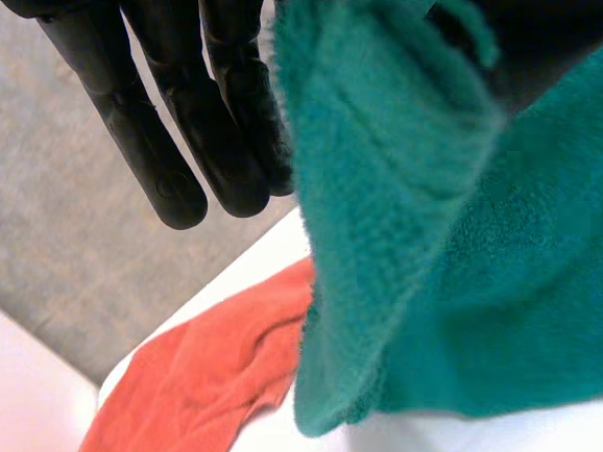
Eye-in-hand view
[request] How much greater is the camera distance to point x=150, y=330 than to the orange towel located at x=207, y=374 (centimetres)? Reply in plain English.
[reply] 28.4 centimetres farther.
[request] how far between the orange towel located at x=207, y=374 and point x=105, y=346
Report lengths in centimetres. Reply in plain English.
[reply] Straight line: 35.4 centimetres.
[request] Give the depth of point x=202, y=411 relative to the camera. Report lengths in centimetres. Reply in plain English.
[reply] Roughly 40.0 centimetres from the viewpoint.
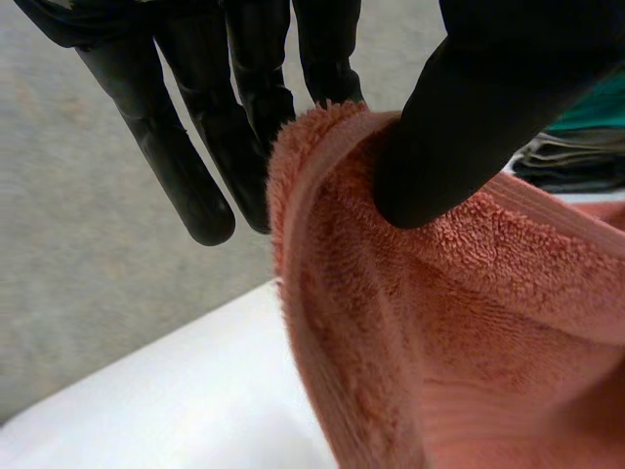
[request] How much greater is the camera distance to point x=37, y=343 than to point x=207, y=447 (centimetres)? Reply in plain English.
[reply] 24.7 centimetres farther.
[request] how far between point x=162, y=246 and point x=207, y=447
Report lengths in centimetres. Reply in plain English.
[reply] Straight line: 39.7 centimetres.
[request] Give the depth of point x=280, y=439 relative to the camera. Report lengths in centimetres. Reply in plain English.
[reply] Roughly 33.9 centimetres from the viewpoint.
